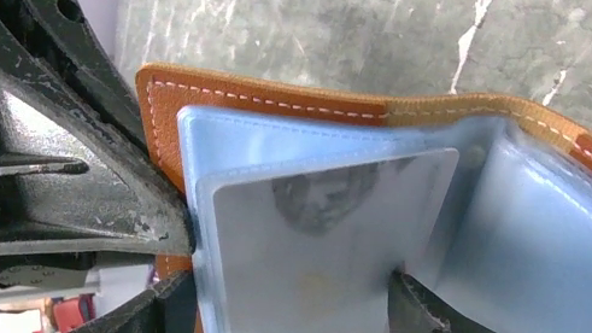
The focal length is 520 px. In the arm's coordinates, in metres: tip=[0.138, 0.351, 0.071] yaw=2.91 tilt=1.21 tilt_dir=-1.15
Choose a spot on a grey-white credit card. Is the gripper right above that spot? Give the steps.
Grey-white credit card: at (323, 260)
Spot straight below the gripper: (447, 270)
Gap right in the image ≈ 0.021 m, ignoring height (the point only appears left of the landing spot because of the viewpoint)
Gap up in the image ≈ 0.009 m
Image right, in the arm's axes = (cos(yaw), sin(yaw)) = (cos(2.91), sin(2.91)) = (-0.973, 0.230)
Image up, in the arm's axes = (-sin(yaw), cos(yaw)) = (-0.230, -0.973)
Move = gap right × image right + gap up × image up = 0.021 × (-0.973, 0.230) + 0.009 × (-0.230, -0.973) = (-0.023, -0.004) m
Target = tip + move = (0.138, 0.351) + (-0.023, -0.004) = (0.115, 0.347) m
Length of the move = √((-0.023)² + (-0.004)²) = 0.023 m
Lined up (within 0.02 m)? 0.023 ≥ 0.02, so no
